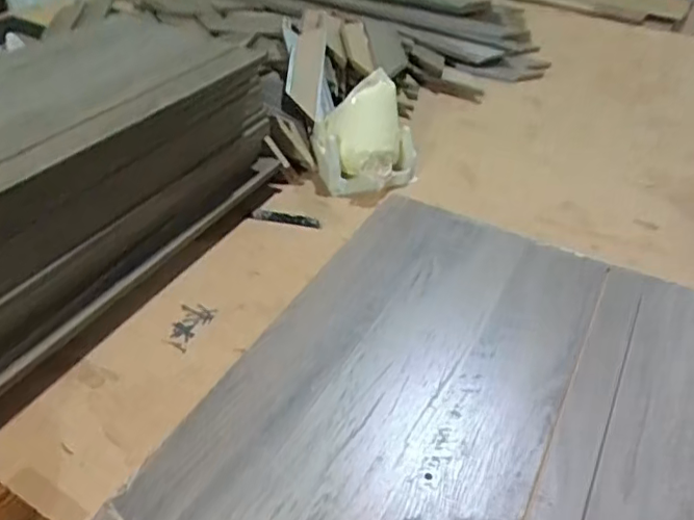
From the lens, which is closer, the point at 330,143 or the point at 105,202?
the point at 105,202

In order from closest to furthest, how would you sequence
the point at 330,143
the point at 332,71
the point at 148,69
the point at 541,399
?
the point at 541,399, the point at 148,69, the point at 330,143, the point at 332,71

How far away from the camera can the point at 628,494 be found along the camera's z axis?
42.8cm

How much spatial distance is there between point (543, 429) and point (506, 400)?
1.29 inches

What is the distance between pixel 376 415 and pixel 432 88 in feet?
1.928

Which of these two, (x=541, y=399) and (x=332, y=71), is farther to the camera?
(x=332, y=71)

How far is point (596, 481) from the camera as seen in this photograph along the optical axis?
429mm

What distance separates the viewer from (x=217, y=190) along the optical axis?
2.029 ft

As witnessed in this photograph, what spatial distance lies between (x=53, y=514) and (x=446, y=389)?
0.286 m

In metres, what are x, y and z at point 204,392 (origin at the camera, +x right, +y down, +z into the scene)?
(-0.111, 0.104, 0.483)

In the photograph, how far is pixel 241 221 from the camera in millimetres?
661

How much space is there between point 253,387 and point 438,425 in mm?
148

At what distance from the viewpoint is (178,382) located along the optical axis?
0.494 meters

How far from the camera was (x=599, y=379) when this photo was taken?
19.84 inches

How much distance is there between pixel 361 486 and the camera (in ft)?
1.334

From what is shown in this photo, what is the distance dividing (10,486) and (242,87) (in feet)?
1.269

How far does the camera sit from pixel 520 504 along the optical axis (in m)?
0.403

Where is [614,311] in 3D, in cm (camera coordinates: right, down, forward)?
(24.1, 4.7, 55.7)

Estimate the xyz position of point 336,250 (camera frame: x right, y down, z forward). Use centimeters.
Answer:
(-1.1, -1.0, 63.6)

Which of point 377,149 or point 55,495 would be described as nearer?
point 55,495

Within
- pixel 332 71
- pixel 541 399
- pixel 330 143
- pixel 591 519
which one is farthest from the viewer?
pixel 332 71

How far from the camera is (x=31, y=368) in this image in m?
0.477

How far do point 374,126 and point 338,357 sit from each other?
302 mm
